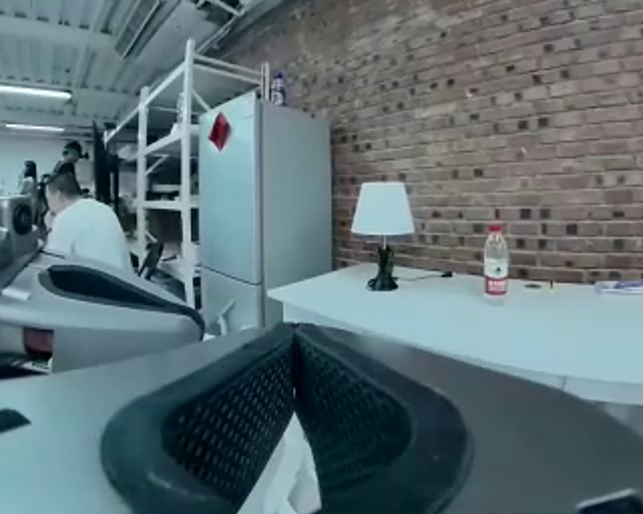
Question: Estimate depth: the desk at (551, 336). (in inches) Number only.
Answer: 24.8

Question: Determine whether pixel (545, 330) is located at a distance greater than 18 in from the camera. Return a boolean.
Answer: true

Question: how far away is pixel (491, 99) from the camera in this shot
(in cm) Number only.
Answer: 105.7

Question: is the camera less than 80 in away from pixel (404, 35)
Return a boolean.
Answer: true

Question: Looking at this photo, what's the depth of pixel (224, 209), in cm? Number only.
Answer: 140.3

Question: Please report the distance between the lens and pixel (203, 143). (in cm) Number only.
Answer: 143.3

